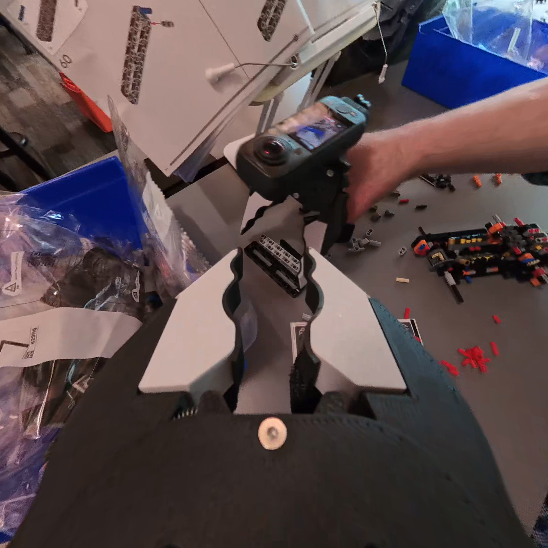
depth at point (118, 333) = 19.9 cm
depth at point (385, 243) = 35.0 cm
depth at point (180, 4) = 19.4 cm
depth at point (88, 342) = 18.1 cm
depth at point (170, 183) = 40.5 cm
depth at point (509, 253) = 32.2 cm
